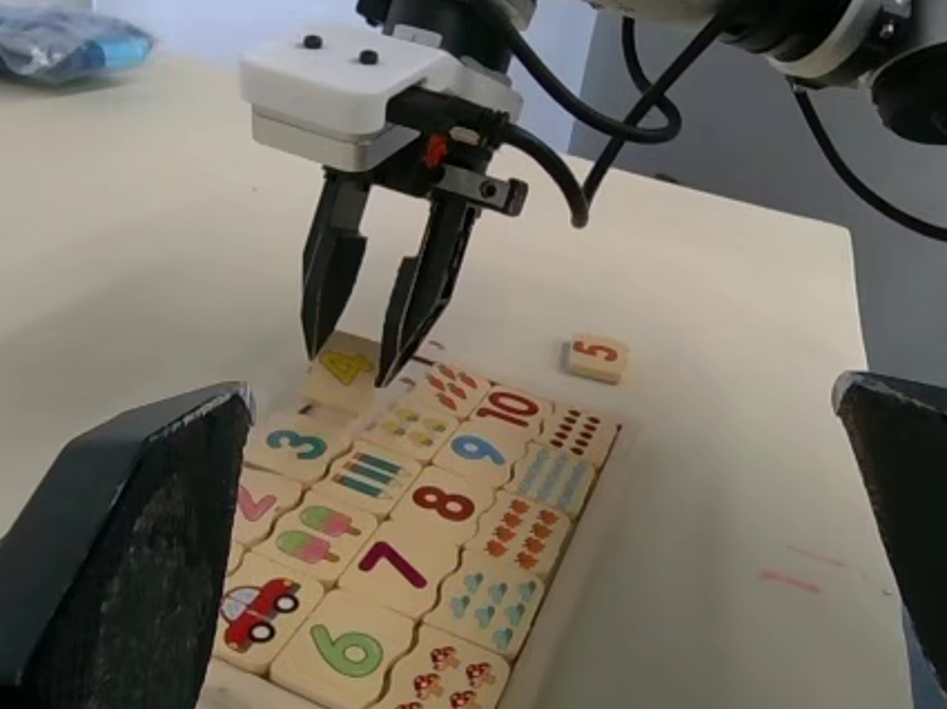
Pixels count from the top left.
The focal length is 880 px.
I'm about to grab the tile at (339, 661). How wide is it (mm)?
About 26 mm.
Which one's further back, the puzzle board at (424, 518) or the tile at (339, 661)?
The puzzle board.
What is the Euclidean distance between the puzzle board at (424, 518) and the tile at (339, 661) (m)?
About 0.066 m.
